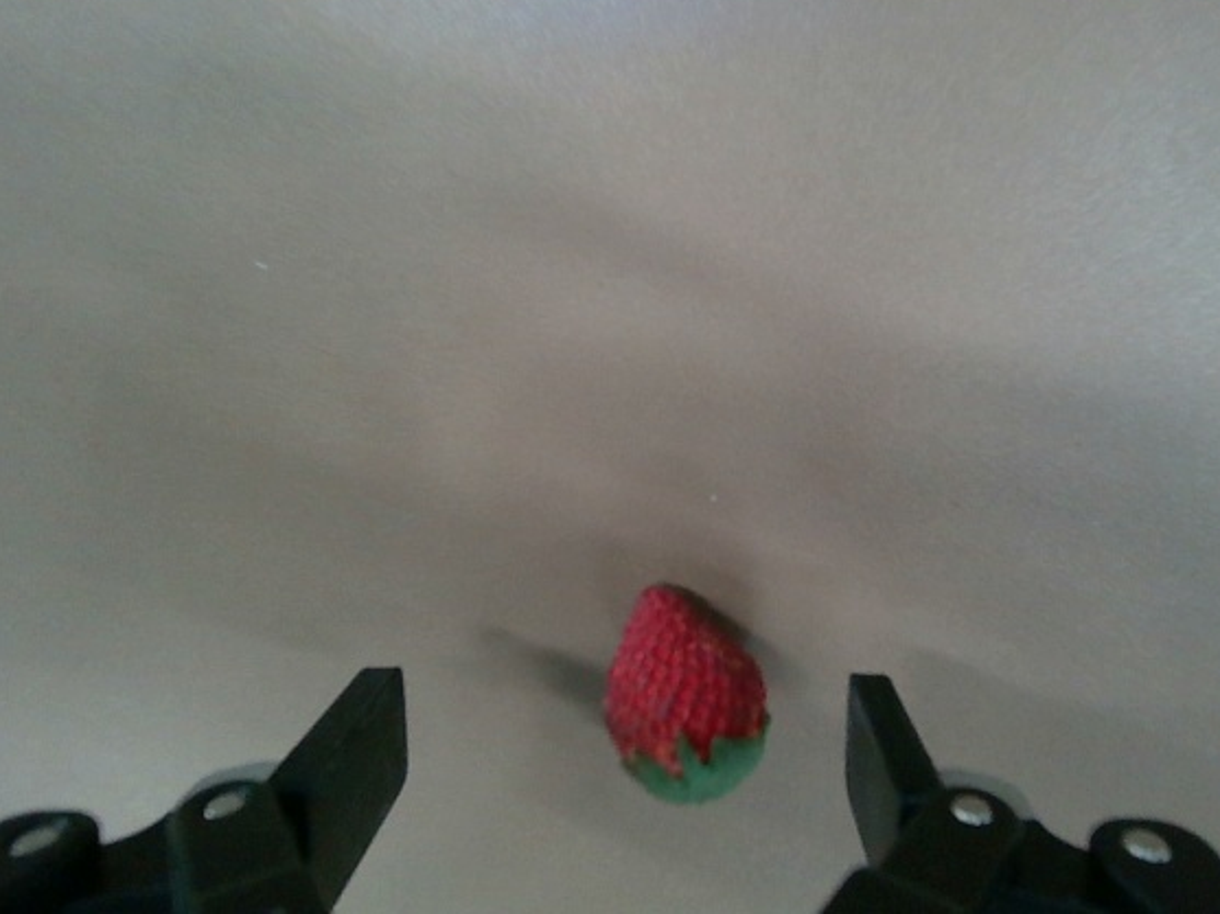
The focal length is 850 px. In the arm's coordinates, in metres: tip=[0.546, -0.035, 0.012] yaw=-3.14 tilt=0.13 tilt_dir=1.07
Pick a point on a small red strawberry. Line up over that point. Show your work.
Small red strawberry: pixel (686, 689)
Where the gripper would land: (633, 700)
Gap right in the image ≈ 0.011 m
Gap up in the image ≈ 0.009 m
Image right, in the arm's axes = (cos(yaw), sin(yaw)) = (cos(-3.14), sin(-3.14)) = (-1.000, -0.002)
Image up, in the arm's axes = (-sin(yaw), cos(yaw)) = (0.002, -1.000)
Move = gap right × image right + gap up × image up = 0.011 × (-1.000, -0.002) + 0.009 × (0.002, -1.000) = (-0.011, -0.009) m
Target = tip + move = (0.546, -0.035) + (-0.011, -0.009) = (0.535, -0.044) m
Distance to move = √((-0.011)² + (-0.009)²) = 0.014 m
Already lined up (within 0.02 m)? 0.014 < 0.02, so yes
